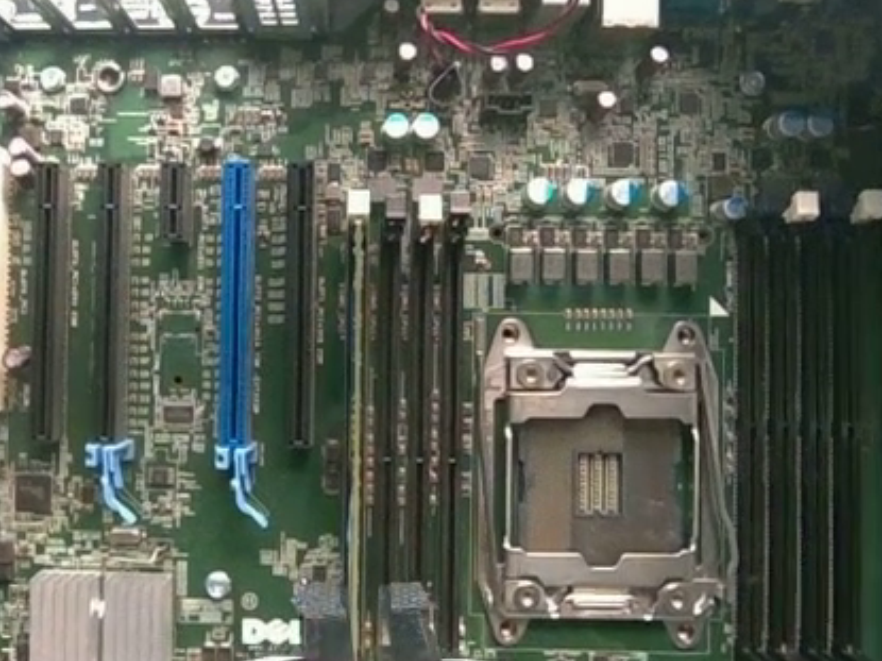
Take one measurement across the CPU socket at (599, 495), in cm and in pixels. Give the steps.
Real size ≈ 8.5 cm
Edge pixels: (598, 618), (601, 350)
Apparent size = sqrt((601 - 598)^2 + (618 - 350)^2) = 268 px
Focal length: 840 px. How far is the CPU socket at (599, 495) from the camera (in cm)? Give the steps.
Distance = focal length * real size / apparent size = 840 * 8.5 / 268 = 26.6 cm
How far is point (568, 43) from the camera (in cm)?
27.7
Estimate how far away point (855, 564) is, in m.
0.265
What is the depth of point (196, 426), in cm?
27.8
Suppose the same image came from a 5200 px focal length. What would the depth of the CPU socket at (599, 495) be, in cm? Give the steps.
Distance = focal length * real size / apparent size = 5200 * 8.5 / 268 = 164.9 cm
